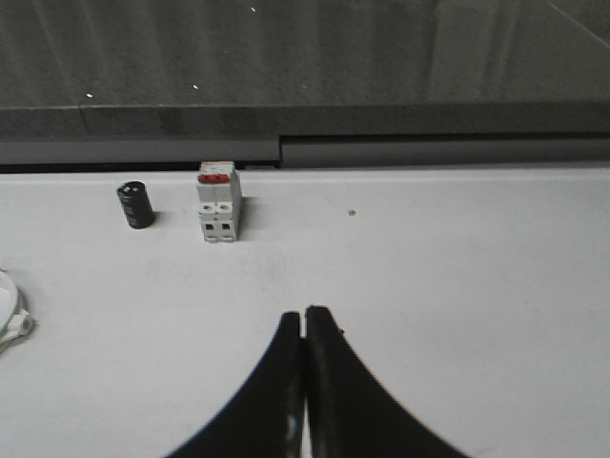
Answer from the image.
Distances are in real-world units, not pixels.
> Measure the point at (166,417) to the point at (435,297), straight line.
26.2 centimeters
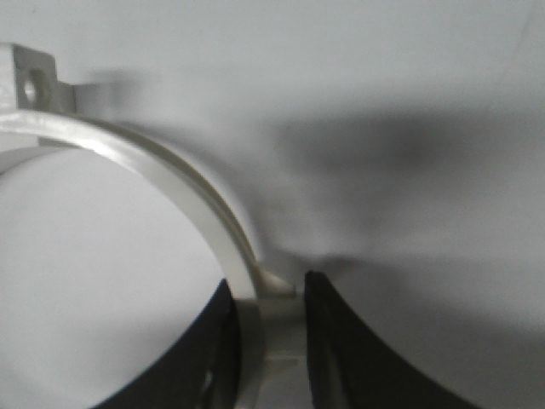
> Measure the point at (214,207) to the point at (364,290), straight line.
6.5 centimeters
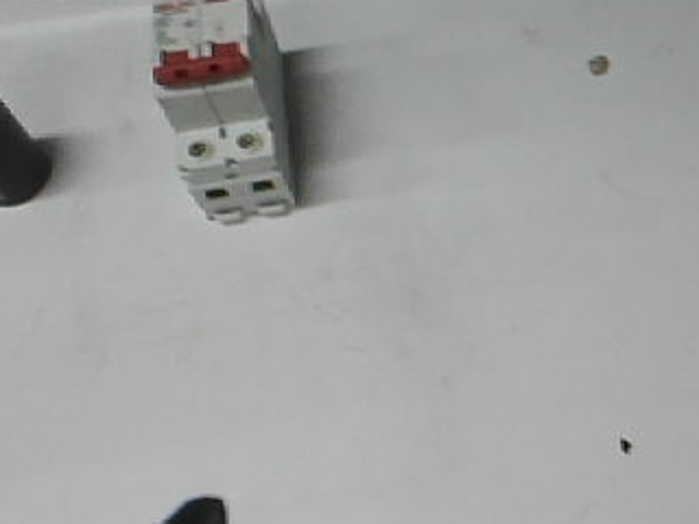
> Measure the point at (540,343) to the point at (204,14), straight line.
17.4 centimeters
